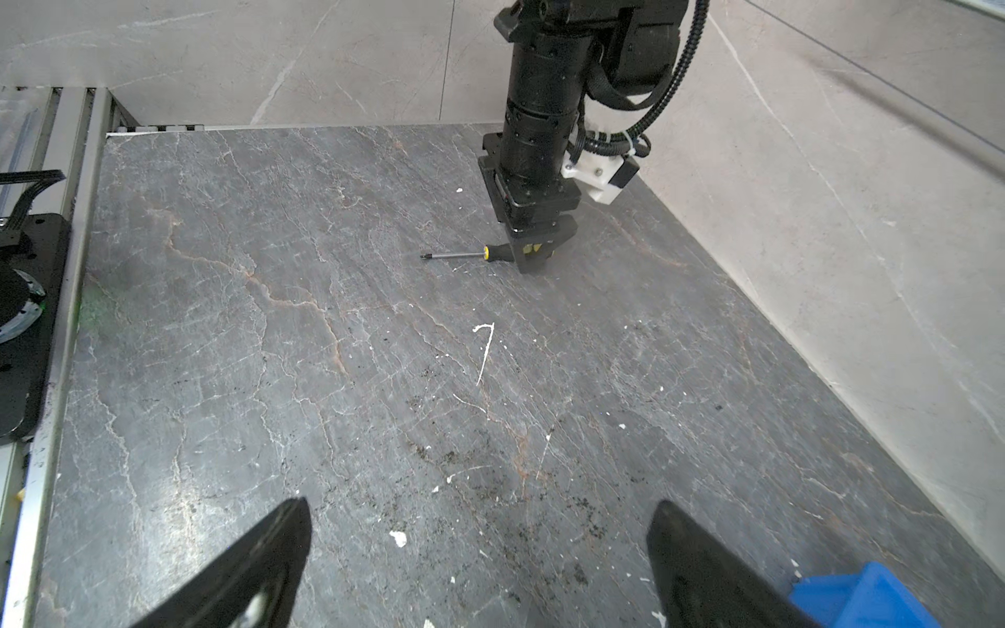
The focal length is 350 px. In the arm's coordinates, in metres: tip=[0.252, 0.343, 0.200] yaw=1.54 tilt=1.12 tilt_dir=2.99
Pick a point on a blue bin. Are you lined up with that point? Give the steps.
Blue bin: pixel (860, 600)
Spot straight below the gripper: (416, 561)
Error right in the image ≈ 0.287 m
Error up in the image ≈ -0.022 m
Image right, in the arm's axes = (cos(yaw), sin(yaw)) = (cos(1.54), sin(1.54)) = (0.031, 1.000)
Image up, in the arm's axes = (-sin(yaw), cos(yaw)) = (-1.000, 0.031)
Move = error right × image right + error up × image up = 0.287 × (0.031, 1.000) + (-0.022) × (-1.000, 0.031) = (0.031, 0.286) m
Goal = tip + move = (0.252, 0.343) + (0.031, 0.286) = (0.283, 0.629) m
Length of the move = √(0.031² + 0.286²) = 0.288 m
Lined up (within 0.02 m)? 0.288 ≥ 0.02, so no
